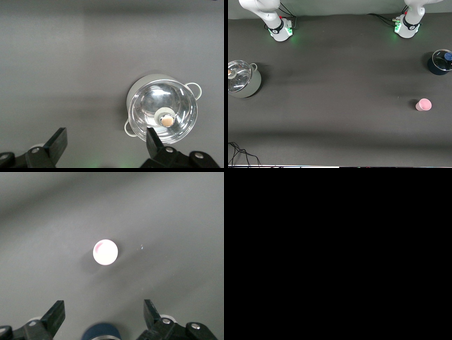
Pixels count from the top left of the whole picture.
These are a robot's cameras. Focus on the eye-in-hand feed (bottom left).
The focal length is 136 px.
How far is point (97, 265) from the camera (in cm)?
49.7
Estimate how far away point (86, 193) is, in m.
0.456
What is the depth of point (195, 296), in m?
0.599
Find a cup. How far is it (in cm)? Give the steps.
Position in the image: (105, 251)
Edge pixels: (105, 239), (105, 265)
Span in the image = 265 − 239 = 26 px
True span ≈ 8.0 cm
Distance = focal length × true span ÷ span in the image = 136 × 8.0 ÷ 26 = 41.8 cm
